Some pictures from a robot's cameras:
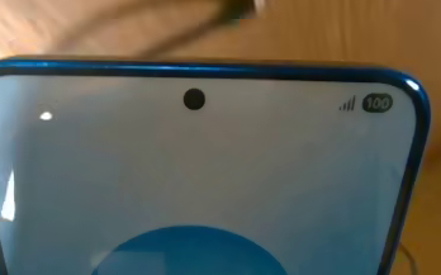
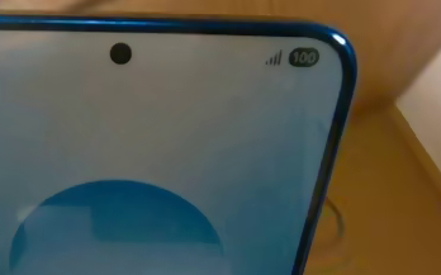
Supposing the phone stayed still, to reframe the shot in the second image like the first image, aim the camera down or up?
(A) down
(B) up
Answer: B
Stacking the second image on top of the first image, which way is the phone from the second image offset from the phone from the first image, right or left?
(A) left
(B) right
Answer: A
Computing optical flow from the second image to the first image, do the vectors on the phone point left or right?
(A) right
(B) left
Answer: A
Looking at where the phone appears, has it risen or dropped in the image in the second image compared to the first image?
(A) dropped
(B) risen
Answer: B
